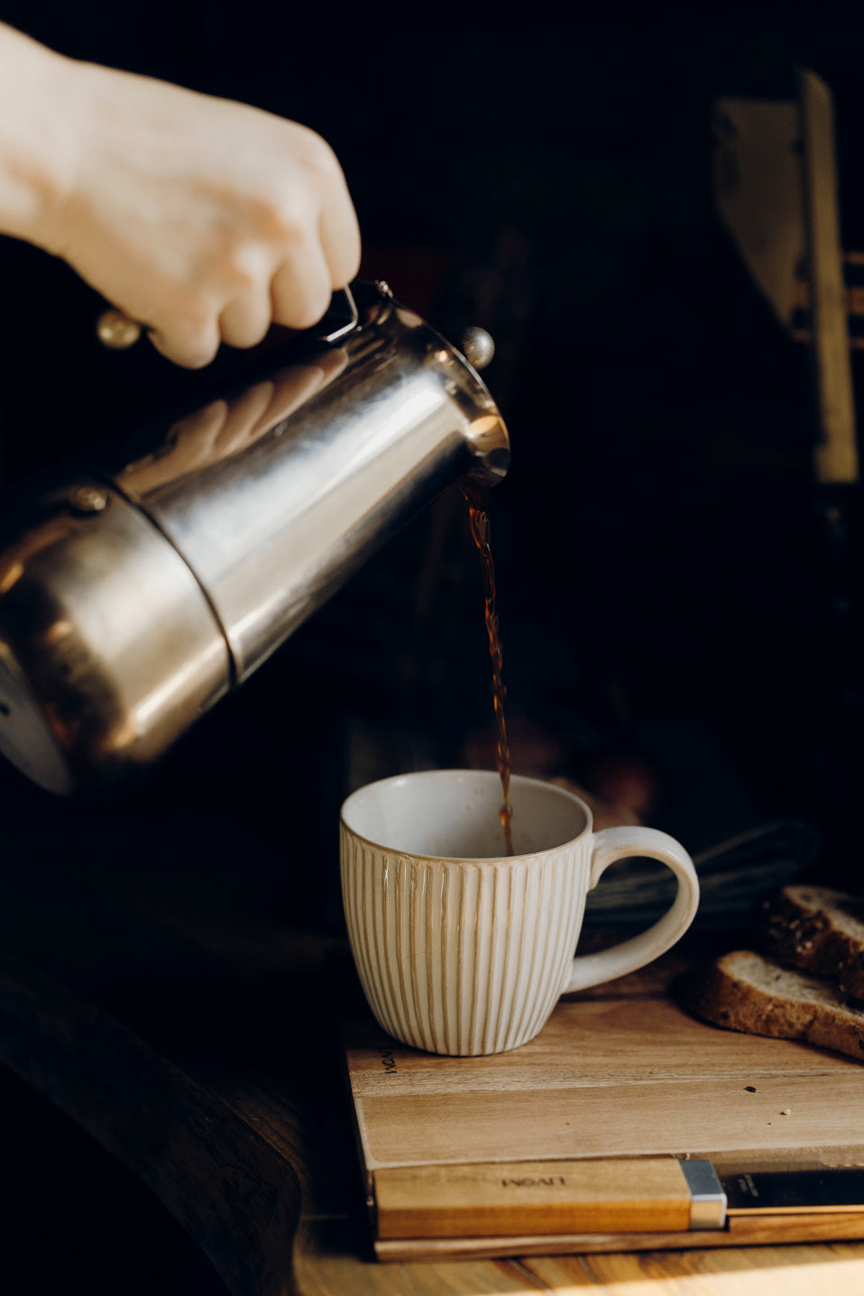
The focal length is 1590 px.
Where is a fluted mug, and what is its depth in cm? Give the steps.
Position in the image: (483, 905)
Edge pixels: (346, 910), (698, 895)
Span in pixels = √((698 − 346)² + (910 − 895)²) = 352 px
True span ≈ 12.3 cm
Depth = focal length × true span / span in pixels = 1590 × 12.3 / 352 = 55.6 cm
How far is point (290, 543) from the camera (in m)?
0.47
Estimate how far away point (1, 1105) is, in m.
0.71
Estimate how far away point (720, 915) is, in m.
0.66
